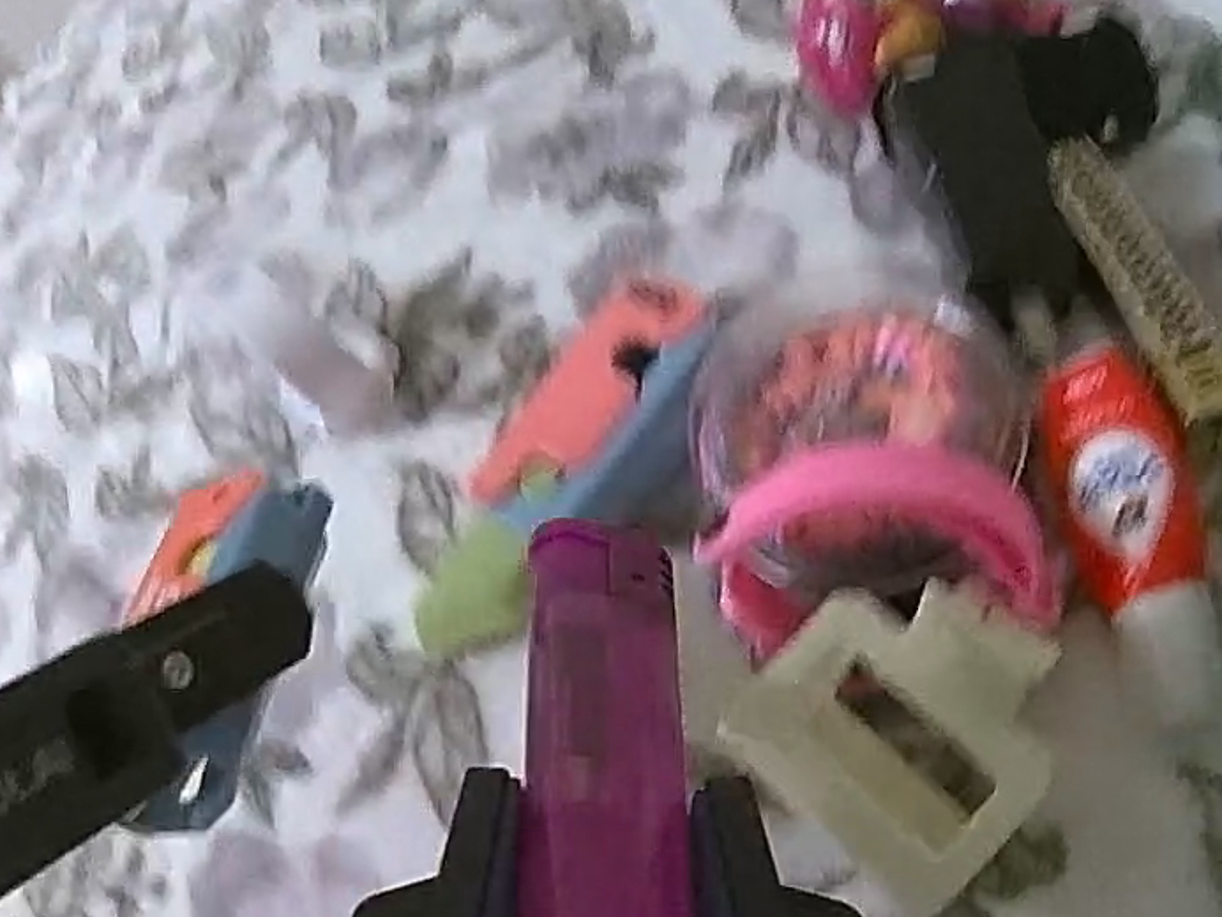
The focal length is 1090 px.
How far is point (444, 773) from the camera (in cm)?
24.4
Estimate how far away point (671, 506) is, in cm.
25.1
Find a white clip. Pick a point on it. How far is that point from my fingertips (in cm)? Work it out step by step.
Where the fingertips would meet: at (602, 818), depth ≈ 12.9 cm
White clip: at (931, 785), depth ≈ 17.6 cm
Ahead = object depth - fingertip depth = 17.6 - 12.9 = 4.7 cm
Right of the fingertips ≈ 5.7 cm
Down from the fingertips ≈ 0.9 cm
Distance = √(ahead² + right² + down²) = √(4.7² + 5.7² + 0.9²) = 7.4 cm
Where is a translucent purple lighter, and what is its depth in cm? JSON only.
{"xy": [608, 785], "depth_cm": 12.4}
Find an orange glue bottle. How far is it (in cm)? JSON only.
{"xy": [1118, 481], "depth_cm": 18.7}
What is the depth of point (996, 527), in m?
0.179
